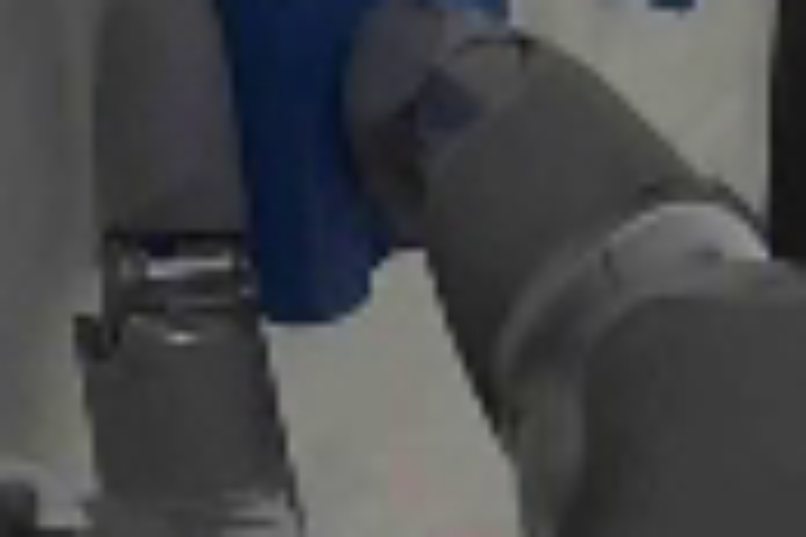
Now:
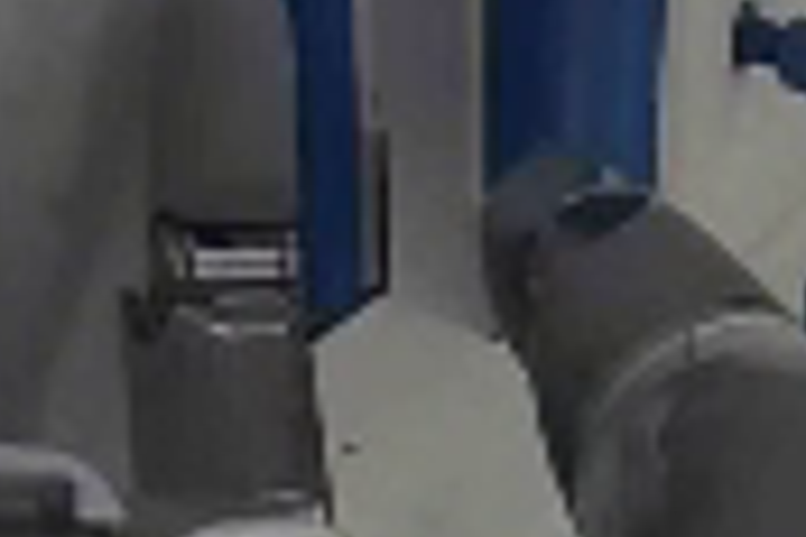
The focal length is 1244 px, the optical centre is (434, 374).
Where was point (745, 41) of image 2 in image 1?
out of view
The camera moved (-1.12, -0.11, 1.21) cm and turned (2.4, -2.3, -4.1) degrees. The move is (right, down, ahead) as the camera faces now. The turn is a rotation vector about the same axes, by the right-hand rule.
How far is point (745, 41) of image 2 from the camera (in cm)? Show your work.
Match in image 1: out of view, so can't triangulate
Depth ≈ 25.1 cm
